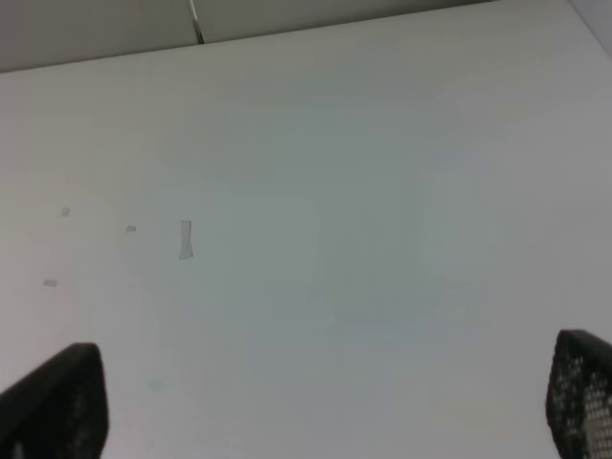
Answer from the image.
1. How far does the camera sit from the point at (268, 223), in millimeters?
Approximately 482 millimeters.
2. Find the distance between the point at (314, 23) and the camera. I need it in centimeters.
Approximately 65.9 centimeters.
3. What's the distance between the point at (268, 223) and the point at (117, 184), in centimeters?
Approximately 15.1 centimeters.
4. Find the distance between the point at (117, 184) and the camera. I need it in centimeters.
Approximately 52.9 centimeters.
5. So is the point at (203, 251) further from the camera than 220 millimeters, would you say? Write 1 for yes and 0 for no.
1
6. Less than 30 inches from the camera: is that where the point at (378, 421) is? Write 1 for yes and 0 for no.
1
